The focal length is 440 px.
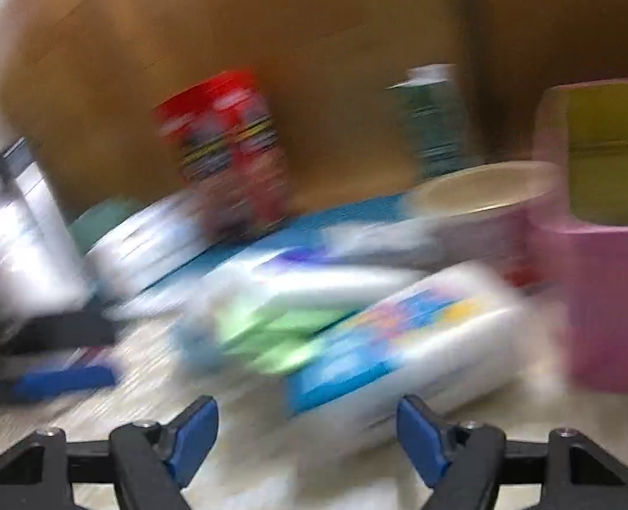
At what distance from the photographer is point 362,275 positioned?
20.9 cm

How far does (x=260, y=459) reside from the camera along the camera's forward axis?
0.174 meters

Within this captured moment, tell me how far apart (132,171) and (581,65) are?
61.0cm

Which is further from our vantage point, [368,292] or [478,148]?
[478,148]

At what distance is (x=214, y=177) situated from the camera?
0.458 metres

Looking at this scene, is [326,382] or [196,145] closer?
[326,382]

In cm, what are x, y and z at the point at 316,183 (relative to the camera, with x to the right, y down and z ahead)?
(0.3, -8.9, 53.9)

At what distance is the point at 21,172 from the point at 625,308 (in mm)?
709

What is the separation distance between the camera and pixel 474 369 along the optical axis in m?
0.149

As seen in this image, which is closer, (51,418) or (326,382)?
(326,382)

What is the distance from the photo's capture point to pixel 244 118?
1.481 ft

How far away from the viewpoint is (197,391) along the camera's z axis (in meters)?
0.239

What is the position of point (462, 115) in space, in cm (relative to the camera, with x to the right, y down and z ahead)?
(15.5, -15.0, 42.9)

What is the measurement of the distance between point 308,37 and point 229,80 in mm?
106

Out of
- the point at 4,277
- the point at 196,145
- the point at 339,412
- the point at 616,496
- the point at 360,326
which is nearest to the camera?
the point at 616,496

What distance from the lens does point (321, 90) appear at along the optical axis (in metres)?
0.486

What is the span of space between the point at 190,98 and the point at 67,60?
12.50 inches

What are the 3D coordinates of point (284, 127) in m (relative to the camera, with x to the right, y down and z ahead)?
(-0.035, -0.157, 0.521)

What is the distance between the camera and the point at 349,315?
0.631 feet

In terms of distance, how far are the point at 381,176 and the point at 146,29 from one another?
373 mm

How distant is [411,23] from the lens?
1.361ft

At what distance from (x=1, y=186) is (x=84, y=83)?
0.660ft

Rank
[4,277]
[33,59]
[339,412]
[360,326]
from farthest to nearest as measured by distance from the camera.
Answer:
[33,59], [4,277], [360,326], [339,412]
